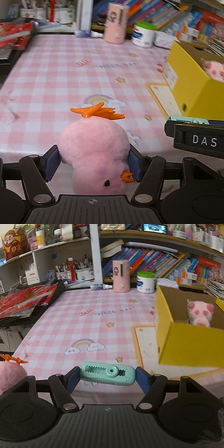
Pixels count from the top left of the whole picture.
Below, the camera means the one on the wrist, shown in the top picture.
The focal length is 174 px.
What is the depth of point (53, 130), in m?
0.300
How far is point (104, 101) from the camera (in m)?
0.379
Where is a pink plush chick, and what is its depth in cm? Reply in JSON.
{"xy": [93, 150], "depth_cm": 11.6}
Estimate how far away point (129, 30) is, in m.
0.749
